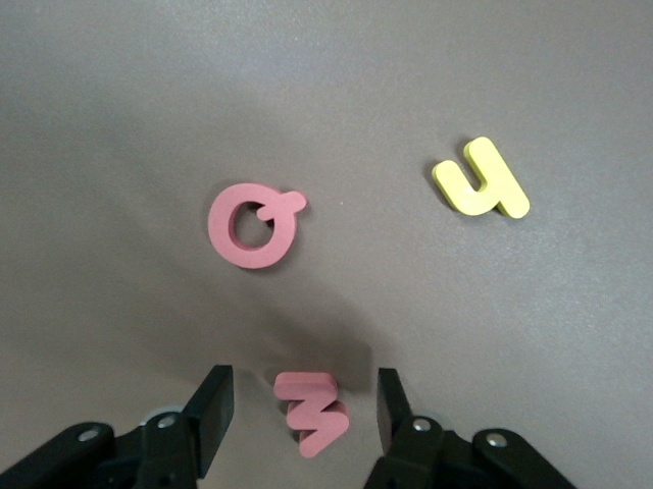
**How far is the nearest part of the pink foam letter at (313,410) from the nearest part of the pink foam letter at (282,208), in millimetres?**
45mm

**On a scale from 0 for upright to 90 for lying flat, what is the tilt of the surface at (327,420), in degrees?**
88°

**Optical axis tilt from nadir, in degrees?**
8°

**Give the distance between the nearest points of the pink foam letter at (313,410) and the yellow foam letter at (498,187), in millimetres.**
82mm

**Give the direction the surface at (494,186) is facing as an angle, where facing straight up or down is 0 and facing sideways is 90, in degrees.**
1°

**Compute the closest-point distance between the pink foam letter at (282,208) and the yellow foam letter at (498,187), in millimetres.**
47mm

